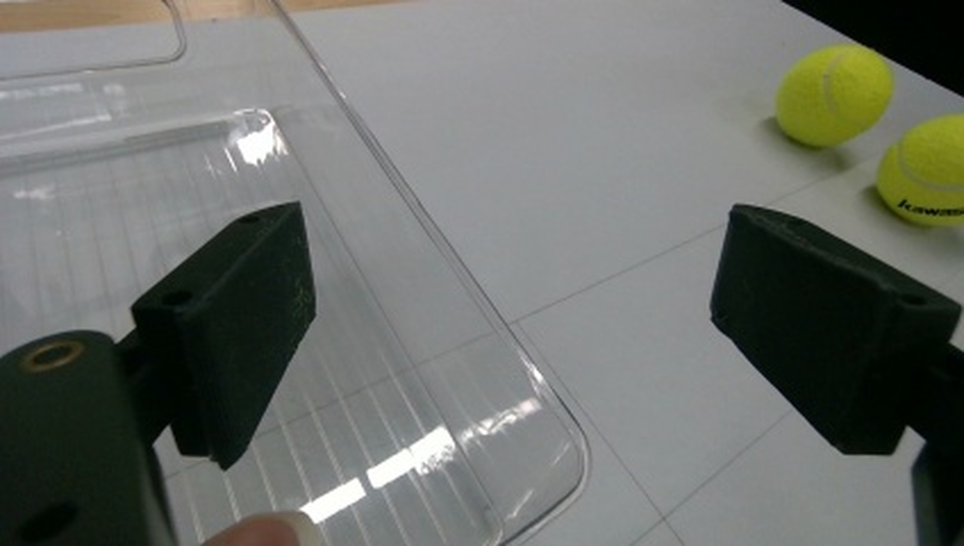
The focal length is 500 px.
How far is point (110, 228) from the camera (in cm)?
21.1
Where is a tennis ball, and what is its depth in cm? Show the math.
Position in the image: (835, 92)
Edge pixels: (811, 52), (853, 136)
Size in pixels = sqrt((853 - 811)^2 + (136 - 52)^2) = 94 px
Physical size: about 6.3 cm
Distance from the camera = focal length * physical size / size in pixels = 500 * 6.3 / 94 = 33.5 cm
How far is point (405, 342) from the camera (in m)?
0.197
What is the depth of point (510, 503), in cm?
16.5
